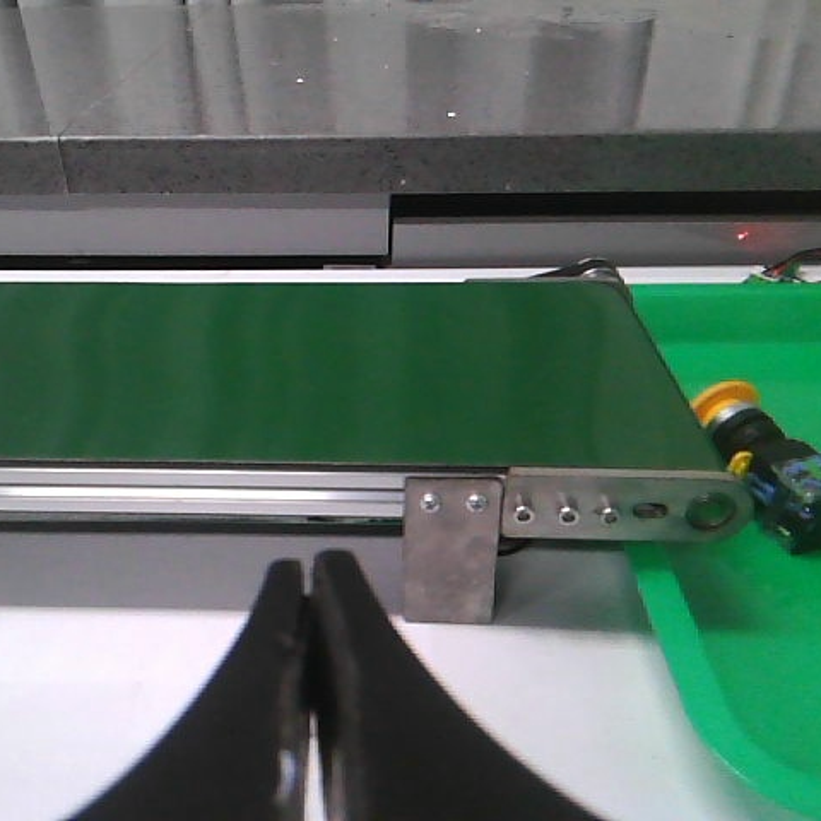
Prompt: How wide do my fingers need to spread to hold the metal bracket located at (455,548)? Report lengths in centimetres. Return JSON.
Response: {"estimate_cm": 3.4}

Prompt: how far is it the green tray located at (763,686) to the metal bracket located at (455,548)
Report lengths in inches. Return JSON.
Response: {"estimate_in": 4.4}

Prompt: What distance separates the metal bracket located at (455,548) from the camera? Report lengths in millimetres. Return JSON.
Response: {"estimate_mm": 303}

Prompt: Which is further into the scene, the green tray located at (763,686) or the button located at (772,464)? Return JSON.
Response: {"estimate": "button"}

